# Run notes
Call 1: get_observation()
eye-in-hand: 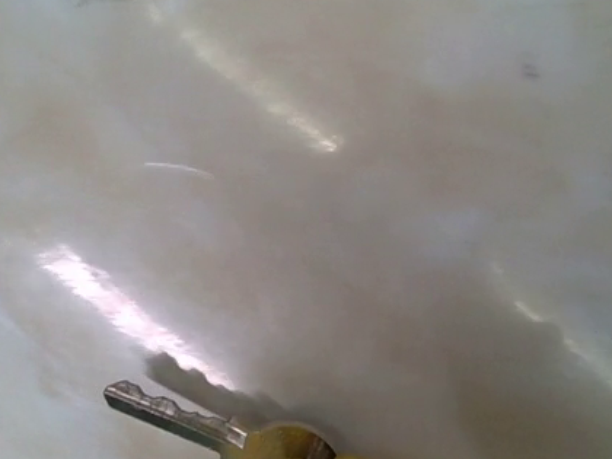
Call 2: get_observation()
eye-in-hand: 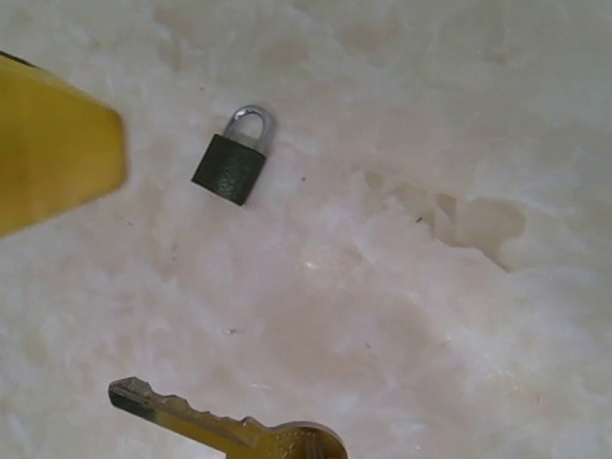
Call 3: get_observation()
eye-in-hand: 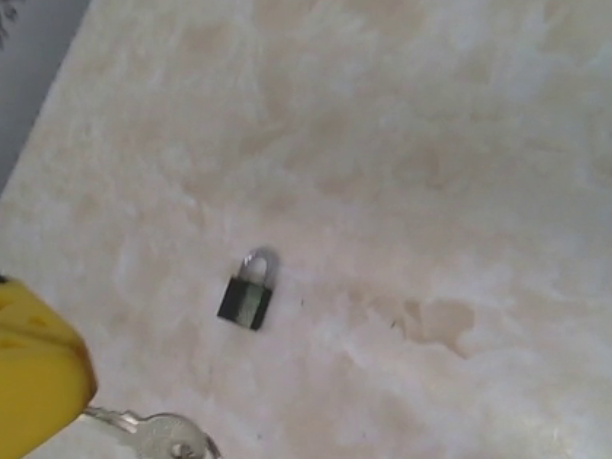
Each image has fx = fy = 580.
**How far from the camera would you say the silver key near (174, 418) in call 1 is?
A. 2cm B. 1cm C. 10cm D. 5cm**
C. 10cm

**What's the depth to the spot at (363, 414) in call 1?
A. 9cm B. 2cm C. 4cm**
A. 9cm

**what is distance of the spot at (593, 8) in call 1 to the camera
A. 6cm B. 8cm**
B. 8cm

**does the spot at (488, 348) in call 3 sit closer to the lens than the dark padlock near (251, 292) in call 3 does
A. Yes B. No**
A. Yes

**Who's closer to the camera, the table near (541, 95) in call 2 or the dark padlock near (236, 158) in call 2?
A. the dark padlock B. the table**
B. the table

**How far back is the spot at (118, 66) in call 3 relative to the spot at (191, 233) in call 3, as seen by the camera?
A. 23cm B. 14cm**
B. 14cm

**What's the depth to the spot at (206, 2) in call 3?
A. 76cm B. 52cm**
B. 52cm

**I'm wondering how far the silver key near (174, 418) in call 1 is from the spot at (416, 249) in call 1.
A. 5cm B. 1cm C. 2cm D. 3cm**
A. 5cm

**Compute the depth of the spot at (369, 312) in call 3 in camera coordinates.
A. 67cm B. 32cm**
B. 32cm

